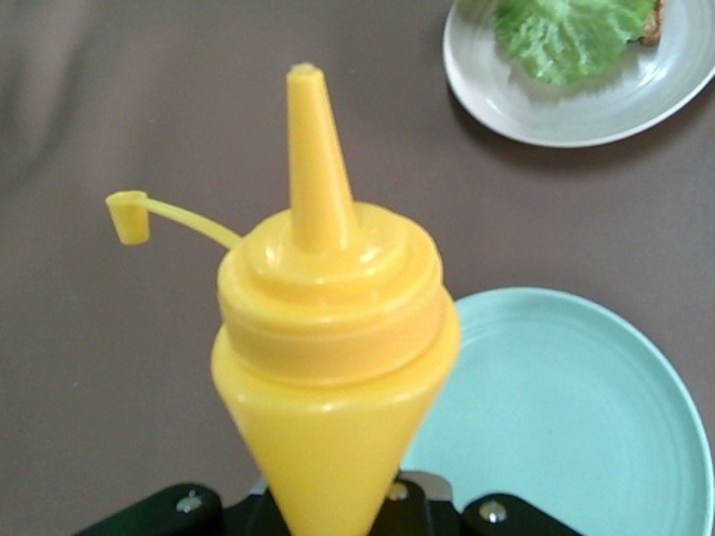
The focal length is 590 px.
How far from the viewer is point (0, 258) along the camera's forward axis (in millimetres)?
626

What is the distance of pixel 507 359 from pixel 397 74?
0.250 meters

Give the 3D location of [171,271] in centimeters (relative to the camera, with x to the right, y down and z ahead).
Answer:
(-15.7, 0.2, 51.8)

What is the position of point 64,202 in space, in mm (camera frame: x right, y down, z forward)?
(-290, -66, 609)

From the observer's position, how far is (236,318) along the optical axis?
0.091m

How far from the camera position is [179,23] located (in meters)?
0.619

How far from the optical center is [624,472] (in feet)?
1.039

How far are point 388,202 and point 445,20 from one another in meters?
0.163

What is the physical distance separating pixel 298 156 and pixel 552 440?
11.98 inches

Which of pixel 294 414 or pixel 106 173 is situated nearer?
pixel 294 414

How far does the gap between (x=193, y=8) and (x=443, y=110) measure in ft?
1.086

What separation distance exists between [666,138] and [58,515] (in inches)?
20.89

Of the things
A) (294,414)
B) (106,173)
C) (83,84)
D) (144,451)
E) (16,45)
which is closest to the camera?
(294,414)

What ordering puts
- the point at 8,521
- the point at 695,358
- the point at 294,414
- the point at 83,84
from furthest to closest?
the point at 83,84 > the point at 8,521 > the point at 695,358 > the point at 294,414

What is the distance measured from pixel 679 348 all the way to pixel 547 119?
17.1 cm

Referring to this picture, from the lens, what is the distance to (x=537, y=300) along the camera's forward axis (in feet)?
1.133

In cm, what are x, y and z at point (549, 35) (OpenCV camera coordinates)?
(13.0, -15.8, 38.3)

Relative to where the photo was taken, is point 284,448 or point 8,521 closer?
point 284,448

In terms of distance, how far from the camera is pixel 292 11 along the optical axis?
21.68 inches

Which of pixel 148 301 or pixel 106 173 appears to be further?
pixel 106 173

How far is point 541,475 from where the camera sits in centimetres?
33.6

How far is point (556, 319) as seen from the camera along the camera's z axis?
0.344m

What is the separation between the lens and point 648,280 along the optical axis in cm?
34.3
